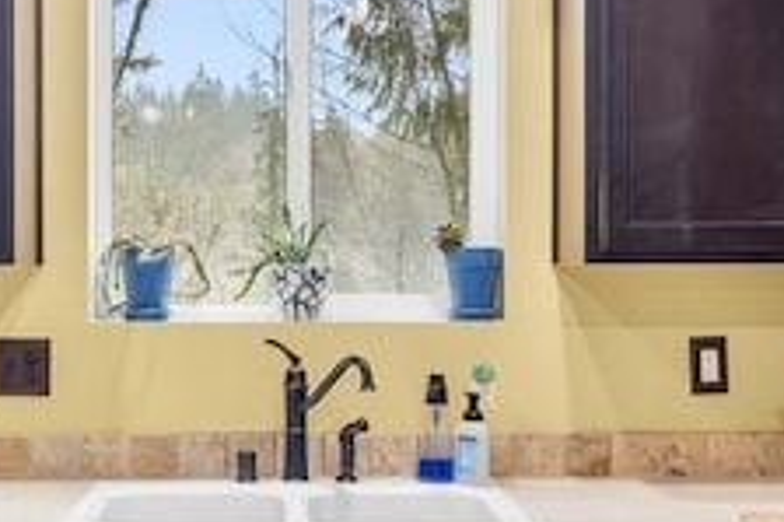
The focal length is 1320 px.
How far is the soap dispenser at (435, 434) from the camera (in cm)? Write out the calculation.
Edge pixels: (435, 372), (435, 483)
Physical size: about 24.6 cm
Size in the image = 483 - 372 = 111 px
Depth = focal length * physical size / size in the image = 1320 * 24.6 / 111 = 292.5 cm
